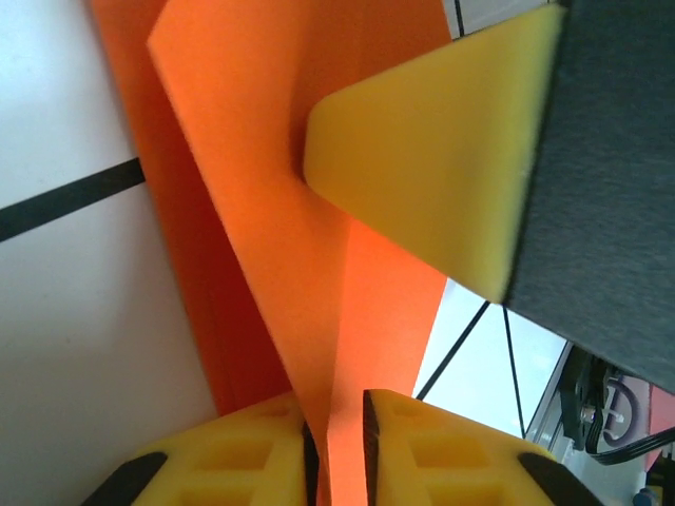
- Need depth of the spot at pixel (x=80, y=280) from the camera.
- 63 mm
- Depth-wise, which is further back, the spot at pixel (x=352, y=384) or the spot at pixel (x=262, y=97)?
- The spot at pixel (x=352, y=384)
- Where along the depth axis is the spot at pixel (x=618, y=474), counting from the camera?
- 489 mm
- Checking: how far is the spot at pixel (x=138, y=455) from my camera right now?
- 65 mm
